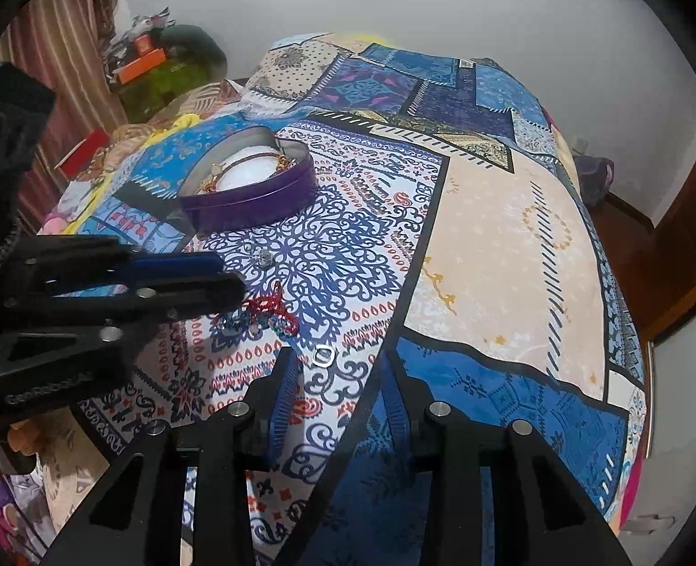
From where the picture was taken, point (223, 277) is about 4.6 in away.
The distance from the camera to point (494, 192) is 8.7 in.
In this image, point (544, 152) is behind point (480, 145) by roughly 4.3 in.
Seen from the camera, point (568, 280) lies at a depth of 6.6 in.
